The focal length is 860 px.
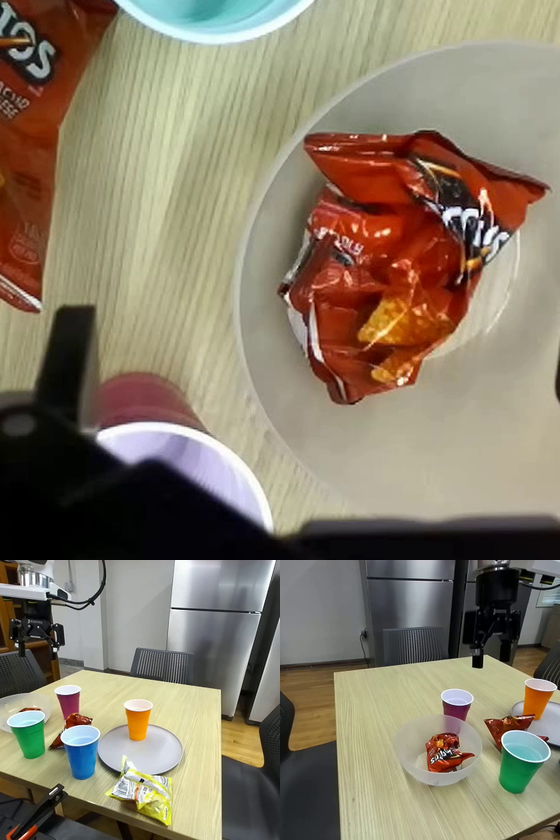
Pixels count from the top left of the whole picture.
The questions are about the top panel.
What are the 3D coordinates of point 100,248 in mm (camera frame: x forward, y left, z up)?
(405, 86, 15)

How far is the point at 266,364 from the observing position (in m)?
0.419

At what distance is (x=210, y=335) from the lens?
42.5cm

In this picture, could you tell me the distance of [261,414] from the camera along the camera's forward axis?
1.306 ft

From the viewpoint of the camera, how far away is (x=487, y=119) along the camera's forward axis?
1.396ft

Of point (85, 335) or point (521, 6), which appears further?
point (521, 6)

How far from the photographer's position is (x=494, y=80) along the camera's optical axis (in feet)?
1.371

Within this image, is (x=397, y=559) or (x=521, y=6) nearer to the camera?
(x=397, y=559)

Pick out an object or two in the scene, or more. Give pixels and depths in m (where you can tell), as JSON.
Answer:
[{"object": "purple cup", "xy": [183, 449]}, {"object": "red bag", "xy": [407, 270], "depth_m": 0.395}, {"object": "loose bag", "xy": [0, 130], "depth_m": 0.327}]

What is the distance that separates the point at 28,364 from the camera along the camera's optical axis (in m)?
0.410

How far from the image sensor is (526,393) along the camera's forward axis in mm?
460

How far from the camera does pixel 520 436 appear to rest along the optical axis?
460mm

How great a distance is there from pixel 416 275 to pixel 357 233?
3.2 centimetres

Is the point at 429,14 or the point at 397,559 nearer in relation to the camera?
the point at 397,559

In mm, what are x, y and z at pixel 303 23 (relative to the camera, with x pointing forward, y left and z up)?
(405, -10, 120)

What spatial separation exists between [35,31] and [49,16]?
0.040 ft

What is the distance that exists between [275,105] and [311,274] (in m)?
0.086

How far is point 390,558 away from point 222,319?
1.087ft
